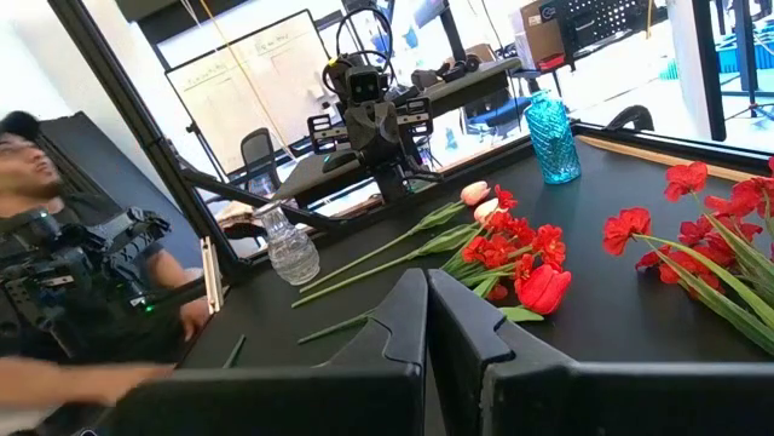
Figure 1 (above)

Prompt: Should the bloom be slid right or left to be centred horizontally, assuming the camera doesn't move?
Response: left

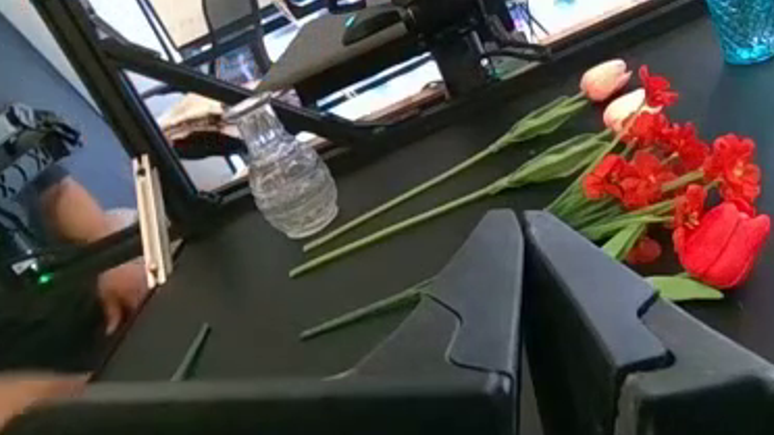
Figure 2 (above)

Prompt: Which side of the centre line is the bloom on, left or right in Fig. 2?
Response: right

